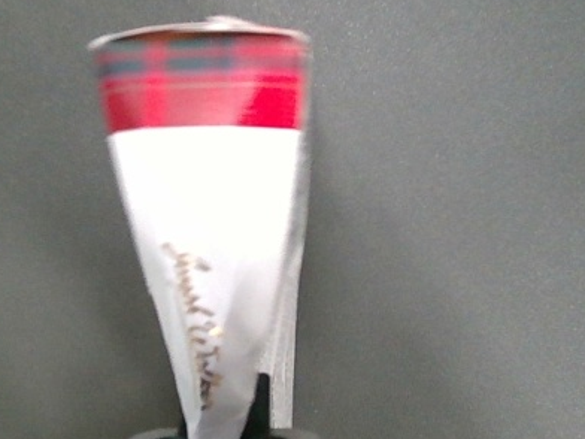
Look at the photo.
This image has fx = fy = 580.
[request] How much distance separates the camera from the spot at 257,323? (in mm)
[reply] ~123 mm.
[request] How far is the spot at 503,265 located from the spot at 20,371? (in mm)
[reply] ~193 mm.
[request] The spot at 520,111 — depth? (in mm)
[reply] ~206 mm.
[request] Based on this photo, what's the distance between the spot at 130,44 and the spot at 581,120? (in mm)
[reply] ~161 mm.
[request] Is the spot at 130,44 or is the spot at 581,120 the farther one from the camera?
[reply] The spot at 581,120.
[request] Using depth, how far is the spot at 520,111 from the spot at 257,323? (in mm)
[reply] ~134 mm.
